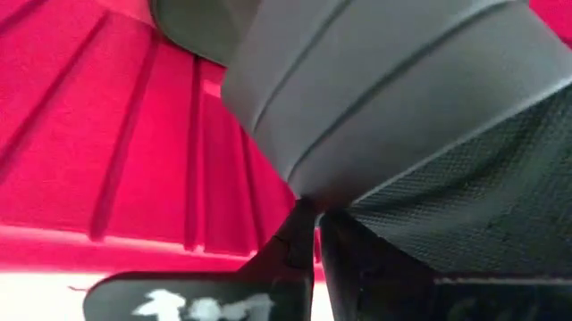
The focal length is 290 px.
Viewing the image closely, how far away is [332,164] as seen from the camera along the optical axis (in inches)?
4.26

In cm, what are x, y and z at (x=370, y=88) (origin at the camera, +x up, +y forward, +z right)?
(2.5, 9.8, 2.8)

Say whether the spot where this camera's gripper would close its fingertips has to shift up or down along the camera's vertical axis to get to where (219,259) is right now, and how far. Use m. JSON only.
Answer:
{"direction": "down", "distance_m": 0.021}

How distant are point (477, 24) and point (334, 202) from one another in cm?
6.8

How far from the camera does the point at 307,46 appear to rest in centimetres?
10.4

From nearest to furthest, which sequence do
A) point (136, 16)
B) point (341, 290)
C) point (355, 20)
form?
point (341, 290), point (355, 20), point (136, 16)

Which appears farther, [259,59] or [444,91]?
[259,59]

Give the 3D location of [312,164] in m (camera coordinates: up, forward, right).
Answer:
(-0.001, 0.113, 0.010)

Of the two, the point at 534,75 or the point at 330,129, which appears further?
the point at 330,129

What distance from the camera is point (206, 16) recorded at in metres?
0.201

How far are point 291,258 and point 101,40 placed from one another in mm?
170

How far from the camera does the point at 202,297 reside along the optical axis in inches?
1.37

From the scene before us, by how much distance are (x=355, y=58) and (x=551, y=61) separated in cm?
5.3

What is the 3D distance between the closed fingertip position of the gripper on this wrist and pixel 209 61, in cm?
15.8

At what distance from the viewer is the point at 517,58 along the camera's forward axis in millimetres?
79

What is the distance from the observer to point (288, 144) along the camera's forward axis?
11.8 cm

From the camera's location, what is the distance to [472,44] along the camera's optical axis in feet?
0.271

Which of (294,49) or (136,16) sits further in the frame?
(136,16)

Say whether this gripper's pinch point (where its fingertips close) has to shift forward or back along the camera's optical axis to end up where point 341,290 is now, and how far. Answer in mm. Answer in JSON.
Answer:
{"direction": "back", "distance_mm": 36}

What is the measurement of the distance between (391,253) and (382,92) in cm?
5.5

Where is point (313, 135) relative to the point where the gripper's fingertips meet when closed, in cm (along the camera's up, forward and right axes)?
(2.9, 0.2, -0.1)

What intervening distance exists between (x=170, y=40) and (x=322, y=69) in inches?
5.75

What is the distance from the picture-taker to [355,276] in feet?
0.204

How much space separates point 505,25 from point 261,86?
82 millimetres

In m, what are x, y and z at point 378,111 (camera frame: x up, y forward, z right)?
(0.017, 0.097, 0.031)

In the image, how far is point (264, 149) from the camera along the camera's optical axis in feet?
0.409

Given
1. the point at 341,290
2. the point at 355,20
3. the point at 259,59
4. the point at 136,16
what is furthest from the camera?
the point at 136,16
